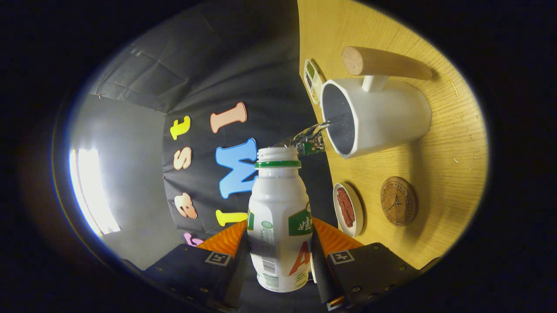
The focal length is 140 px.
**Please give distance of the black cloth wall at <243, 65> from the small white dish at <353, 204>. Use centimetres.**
Roughly 123.0 centimetres.

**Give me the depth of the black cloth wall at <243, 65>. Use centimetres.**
The black cloth wall at <243, 65> sits about 84.5 centimetres away.

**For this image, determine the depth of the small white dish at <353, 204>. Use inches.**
Estimated at 12.3 inches.

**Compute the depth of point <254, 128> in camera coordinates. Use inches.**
I'd say 34.3 inches.

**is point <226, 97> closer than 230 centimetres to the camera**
yes

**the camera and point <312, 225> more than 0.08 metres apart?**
yes

